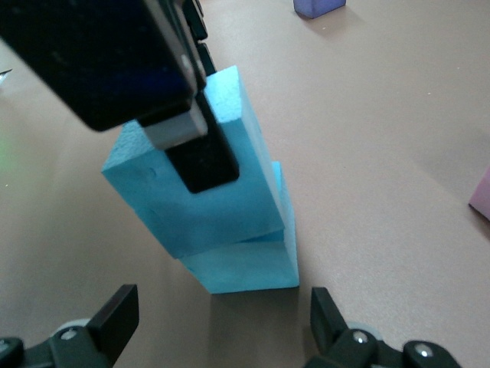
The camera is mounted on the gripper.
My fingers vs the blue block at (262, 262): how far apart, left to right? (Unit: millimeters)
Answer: right: 20
